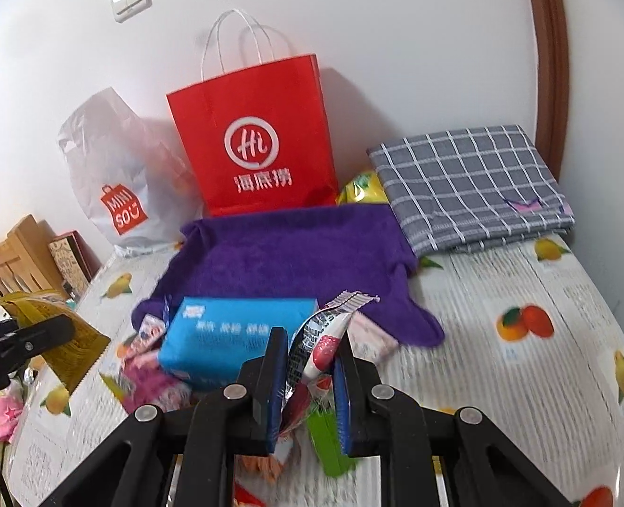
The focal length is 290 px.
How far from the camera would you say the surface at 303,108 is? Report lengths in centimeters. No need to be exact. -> 38 centimeters.
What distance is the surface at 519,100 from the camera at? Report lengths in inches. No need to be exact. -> 16 inches.
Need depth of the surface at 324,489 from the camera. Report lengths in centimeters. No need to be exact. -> 18 centimeters.
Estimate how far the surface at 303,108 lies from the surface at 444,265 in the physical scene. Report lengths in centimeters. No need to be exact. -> 29 centimeters.
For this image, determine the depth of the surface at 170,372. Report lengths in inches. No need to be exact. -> 10 inches.
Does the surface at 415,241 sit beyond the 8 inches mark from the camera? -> Yes.
